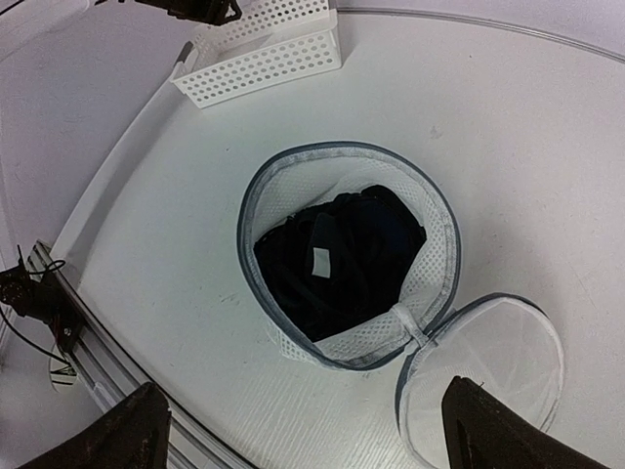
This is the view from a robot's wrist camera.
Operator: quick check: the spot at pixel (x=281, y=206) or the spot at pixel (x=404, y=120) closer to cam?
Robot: The spot at pixel (x=281, y=206).
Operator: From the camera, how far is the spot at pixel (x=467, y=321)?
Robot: 8.5 in.
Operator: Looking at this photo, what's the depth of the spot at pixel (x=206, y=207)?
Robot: 17.8 in.
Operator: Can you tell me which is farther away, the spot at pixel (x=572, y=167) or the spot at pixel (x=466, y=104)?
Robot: The spot at pixel (x=466, y=104).
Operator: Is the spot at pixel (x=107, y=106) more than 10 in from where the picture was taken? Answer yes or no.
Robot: Yes.
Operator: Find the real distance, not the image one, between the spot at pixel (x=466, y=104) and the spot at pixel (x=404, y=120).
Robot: 3.5 in.
